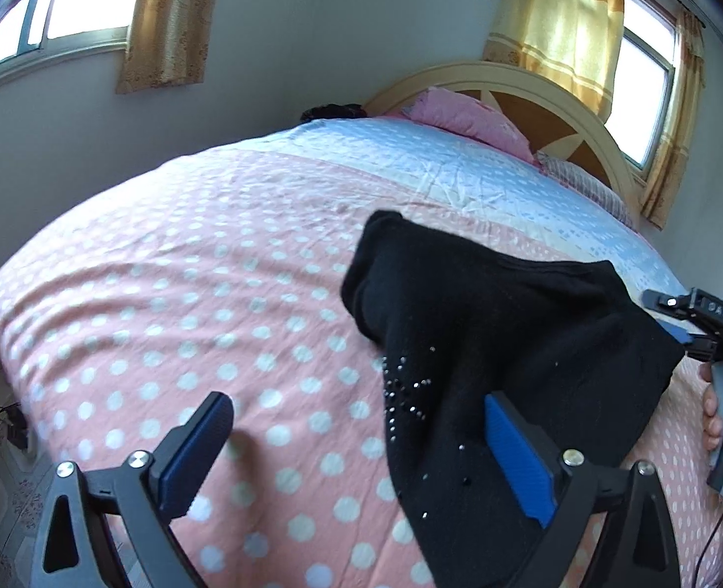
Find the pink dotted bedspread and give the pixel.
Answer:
column 189, row 293
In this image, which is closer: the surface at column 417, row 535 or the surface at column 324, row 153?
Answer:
The surface at column 417, row 535
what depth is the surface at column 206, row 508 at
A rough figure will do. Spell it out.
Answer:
Three inches
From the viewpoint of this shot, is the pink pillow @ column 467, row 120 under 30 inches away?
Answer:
No
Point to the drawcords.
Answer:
Drawcords not found
